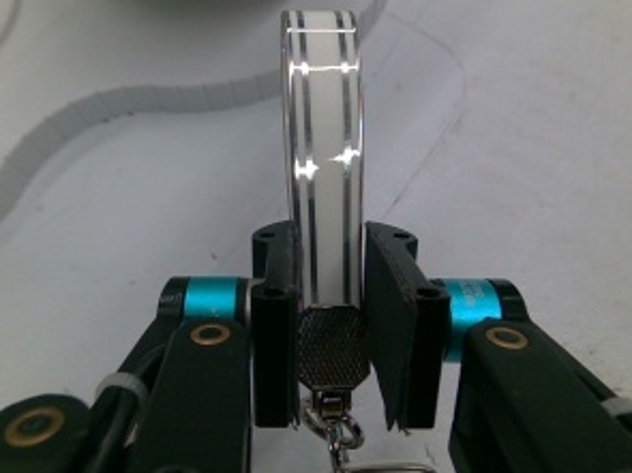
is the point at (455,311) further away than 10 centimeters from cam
no
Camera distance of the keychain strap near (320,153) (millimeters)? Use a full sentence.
Along the camera's viewing axis, the keychain strap near (320,153) is 90 millimeters out.
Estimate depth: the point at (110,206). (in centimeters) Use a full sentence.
The point at (110,206) has a depth from the camera of 16.9 centimeters.
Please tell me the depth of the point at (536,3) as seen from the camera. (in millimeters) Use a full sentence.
Measured from the camera, the point at (536,3) is 202 millimeters away.
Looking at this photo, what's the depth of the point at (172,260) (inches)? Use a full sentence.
From where the picture was taken, the point at (172,260) is about 6.4 inches away.
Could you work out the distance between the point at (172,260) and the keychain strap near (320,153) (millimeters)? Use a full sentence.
distance from the point at (172,260) to the keychain strap near (320,153) is roughly 92 millimeters
